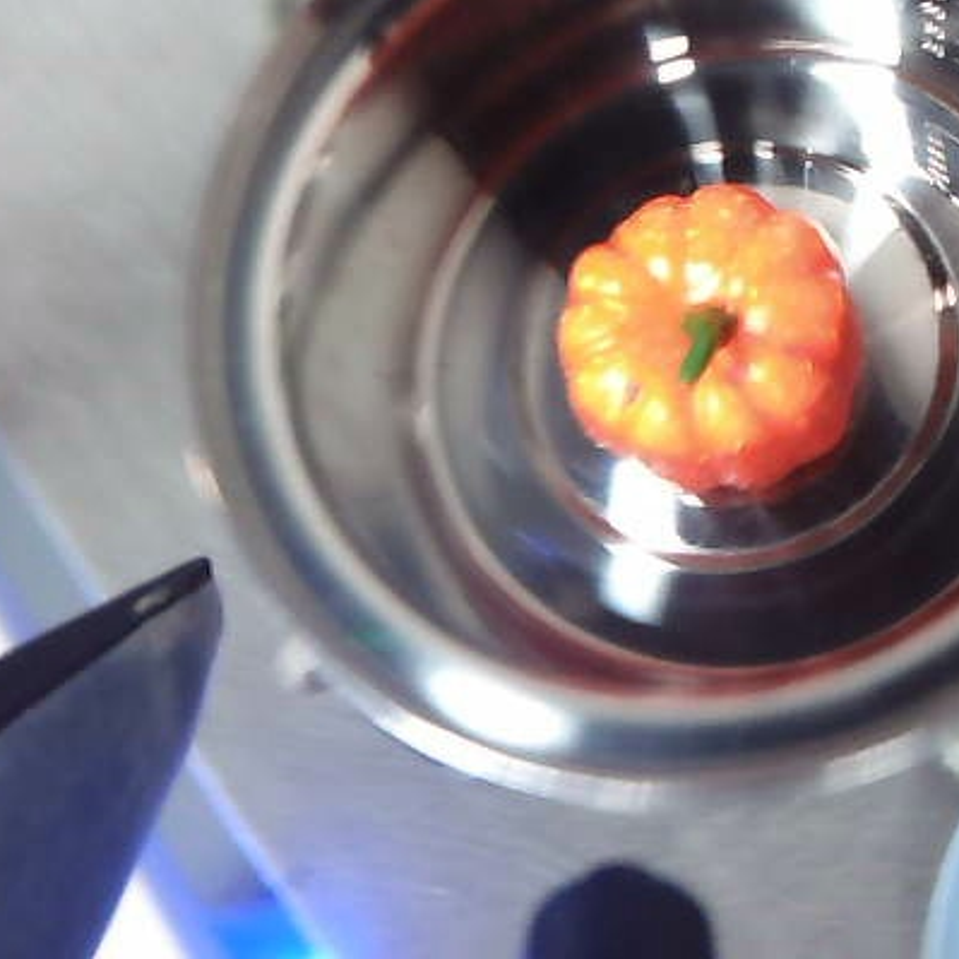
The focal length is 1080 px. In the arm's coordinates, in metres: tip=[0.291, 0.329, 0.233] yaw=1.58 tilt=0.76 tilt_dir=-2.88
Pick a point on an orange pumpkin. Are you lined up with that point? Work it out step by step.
Orange pumpkin: at (710, 342)
Where the gripper would land if it went straight down: (705, 665)
Offset right in the image ≈ 0.002 m
Offset up in the image ≈ 0.075 m
Image right, in the arm's axes = (cos(yaw), sin(yaw)) = (cos(1.58), sin(1.58)) = (-0.009, 1.000)
Image up, in the arm's axes = (-sin(yaw), cos(yaw)) = (-1.000, -0.009)
Move = offset right * image right + offset up * image up = 0.002 * (-0.009, 1.000) + 0.075 * (-1.000, -0.009) = (-0.075, 0.001) m
Target = tip + move = (0.291, 0.329) + (-0.075, 0.001) = (0.216, 0.330) m
Distance to move = sqrt((-0.075)^2 + 0.001^2) = 0.075 m
Lined up (within 0.02 m)? 0.075 >= 0.02, so no
